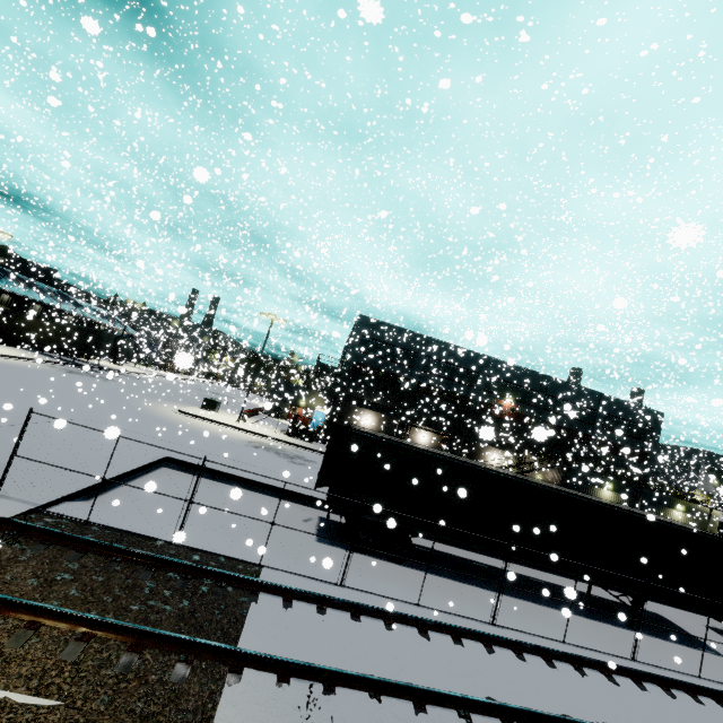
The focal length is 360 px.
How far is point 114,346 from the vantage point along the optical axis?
4375 cm

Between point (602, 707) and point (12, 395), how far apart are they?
85.4ft

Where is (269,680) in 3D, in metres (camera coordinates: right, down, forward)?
(-1.37, 4.75, 5.38)

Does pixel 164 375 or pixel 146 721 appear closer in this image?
pixel 146 721

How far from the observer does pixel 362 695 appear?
220 inches

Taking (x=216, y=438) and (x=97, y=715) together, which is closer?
(x=97, y=715)

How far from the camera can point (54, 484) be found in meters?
9.65

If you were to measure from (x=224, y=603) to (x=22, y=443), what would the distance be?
10033 millimetres

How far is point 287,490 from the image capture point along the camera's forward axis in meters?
15.8

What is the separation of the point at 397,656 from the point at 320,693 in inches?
78.1

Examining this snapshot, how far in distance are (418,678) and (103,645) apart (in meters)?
5.09

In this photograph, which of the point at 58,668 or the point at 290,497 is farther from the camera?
the point at 290,497

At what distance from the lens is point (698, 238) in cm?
186

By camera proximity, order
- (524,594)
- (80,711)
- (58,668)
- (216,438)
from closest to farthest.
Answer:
(80,711) < (58,668) < (524,594) < (216,438)

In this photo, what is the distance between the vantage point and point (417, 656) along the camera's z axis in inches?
276

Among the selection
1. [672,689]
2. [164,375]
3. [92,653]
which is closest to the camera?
[92,653]

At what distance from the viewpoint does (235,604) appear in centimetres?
693

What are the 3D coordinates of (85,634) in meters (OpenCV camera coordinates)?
(-3.93, 3.88, 5.14)

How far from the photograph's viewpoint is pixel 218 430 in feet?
86.9

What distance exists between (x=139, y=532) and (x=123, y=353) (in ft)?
141

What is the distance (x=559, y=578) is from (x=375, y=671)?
46.5ft

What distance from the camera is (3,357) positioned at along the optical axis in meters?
30.0

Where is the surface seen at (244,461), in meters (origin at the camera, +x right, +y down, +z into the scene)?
(-5.93, 5.07, 18.33)
